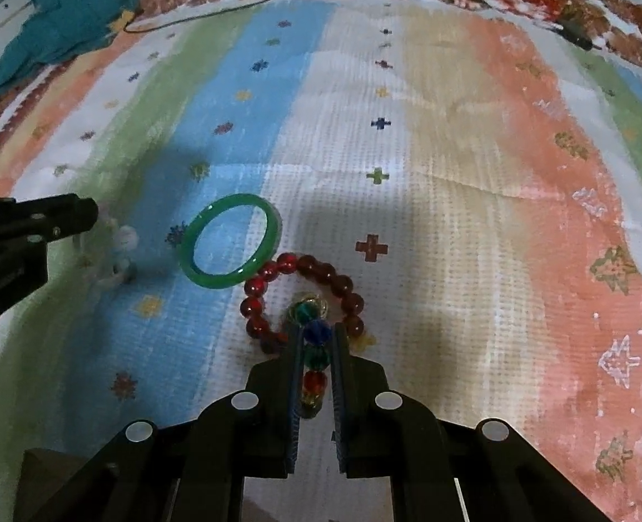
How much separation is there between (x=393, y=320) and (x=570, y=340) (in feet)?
0.400

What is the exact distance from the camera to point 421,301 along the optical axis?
0.642ft

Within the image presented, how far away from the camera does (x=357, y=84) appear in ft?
0.994

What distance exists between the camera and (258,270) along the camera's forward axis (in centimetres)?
21.2

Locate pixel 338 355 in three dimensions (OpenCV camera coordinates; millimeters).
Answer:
(5, 28, 99)

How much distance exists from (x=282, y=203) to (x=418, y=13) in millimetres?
407

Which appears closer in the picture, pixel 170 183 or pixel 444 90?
pixel 170 183

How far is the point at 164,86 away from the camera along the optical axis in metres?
0.343

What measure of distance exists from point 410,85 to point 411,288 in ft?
0.712

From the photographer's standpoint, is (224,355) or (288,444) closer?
(288,444)

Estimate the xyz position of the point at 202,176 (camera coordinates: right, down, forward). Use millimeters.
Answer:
(-97, -69, 262)

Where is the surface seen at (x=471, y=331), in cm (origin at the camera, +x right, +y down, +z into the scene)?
(8.8, 4.2, 18.4)

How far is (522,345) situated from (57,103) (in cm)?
64.7

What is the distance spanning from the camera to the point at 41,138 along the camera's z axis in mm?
331

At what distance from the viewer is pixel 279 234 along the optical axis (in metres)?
0.225

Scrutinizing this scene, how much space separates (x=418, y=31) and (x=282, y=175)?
1.027 feet

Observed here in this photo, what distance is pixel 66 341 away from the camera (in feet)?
0.643

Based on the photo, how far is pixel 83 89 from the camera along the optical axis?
380 millimetres

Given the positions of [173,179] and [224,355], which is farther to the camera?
[173,179]

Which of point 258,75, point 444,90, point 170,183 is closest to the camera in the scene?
point 170,183

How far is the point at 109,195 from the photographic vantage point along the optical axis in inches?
10.41

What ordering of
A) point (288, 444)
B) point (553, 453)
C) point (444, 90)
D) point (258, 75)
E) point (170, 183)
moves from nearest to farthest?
point (288, 444) → point (553, 453) → point (170, 183) → point (444, 90) → point (258, 75)

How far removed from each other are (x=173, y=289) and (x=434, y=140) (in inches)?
9.00
